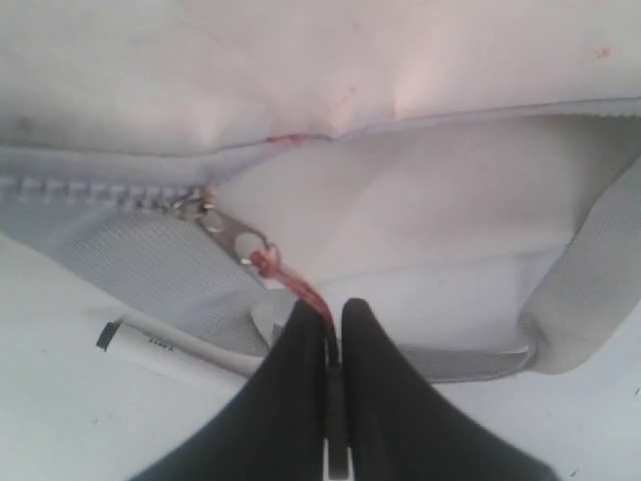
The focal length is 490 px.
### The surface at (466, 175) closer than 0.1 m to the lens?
Nope.

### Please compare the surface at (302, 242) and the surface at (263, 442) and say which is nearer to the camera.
The surface at (263, 442).

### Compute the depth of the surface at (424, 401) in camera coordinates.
0.075 m.

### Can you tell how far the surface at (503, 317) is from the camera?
0.244 m.

